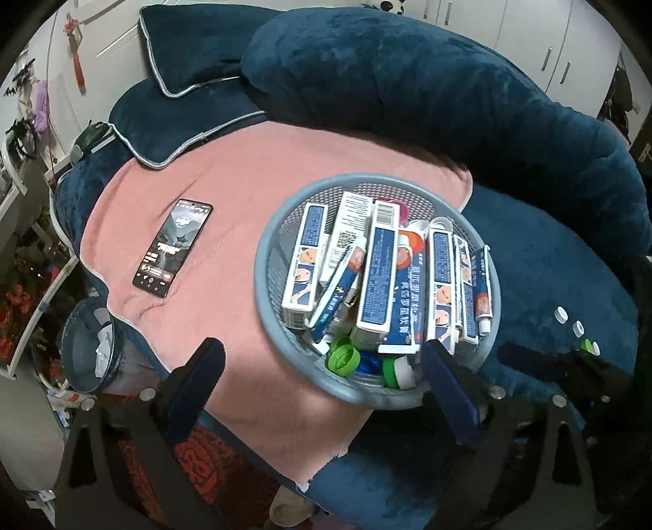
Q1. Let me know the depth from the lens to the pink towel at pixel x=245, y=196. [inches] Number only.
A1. 13.9

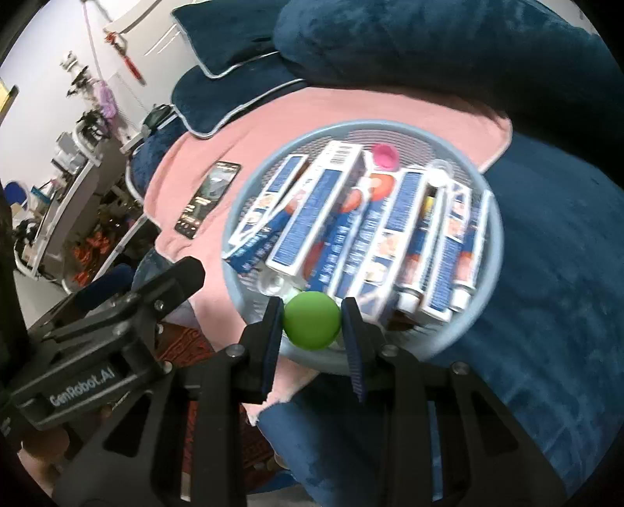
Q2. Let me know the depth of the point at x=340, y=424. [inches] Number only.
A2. 6.9

